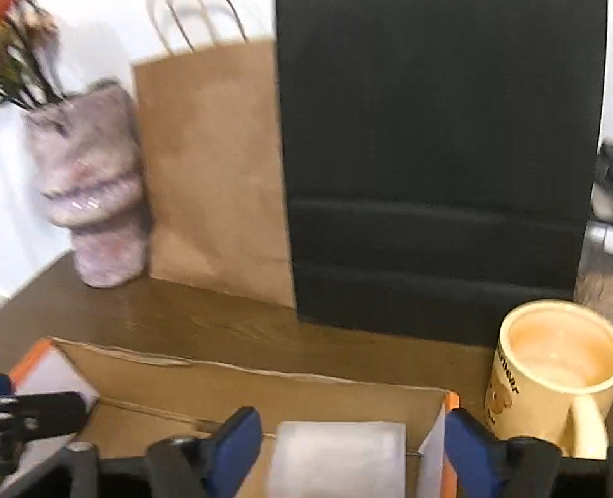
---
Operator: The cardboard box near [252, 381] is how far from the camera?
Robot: about 0.320 m
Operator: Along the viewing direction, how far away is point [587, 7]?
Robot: about 0.249 m
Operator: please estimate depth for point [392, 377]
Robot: about 0.385 m
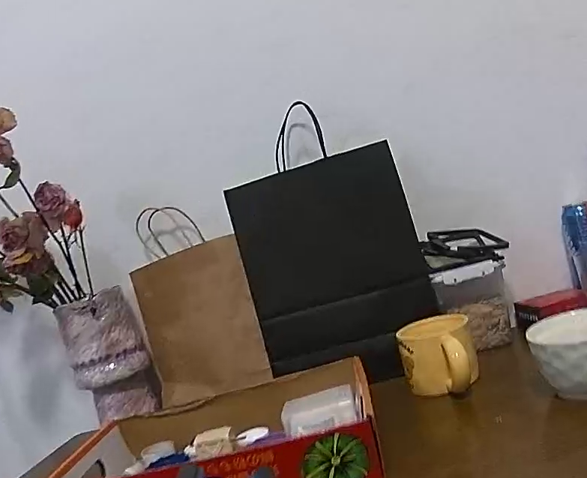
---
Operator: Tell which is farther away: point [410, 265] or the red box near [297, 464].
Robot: point [410, 265]
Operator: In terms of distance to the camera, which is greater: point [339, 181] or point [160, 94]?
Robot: point [160, 94]
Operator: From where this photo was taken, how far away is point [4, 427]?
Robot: about 1.020 m
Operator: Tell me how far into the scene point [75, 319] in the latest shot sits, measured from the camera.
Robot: about 0.842 m
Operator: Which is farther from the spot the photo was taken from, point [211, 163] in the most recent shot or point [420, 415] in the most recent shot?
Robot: point [211, 163] in the most recent shot
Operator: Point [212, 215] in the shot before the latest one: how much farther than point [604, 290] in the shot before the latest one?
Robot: about 0.146 m
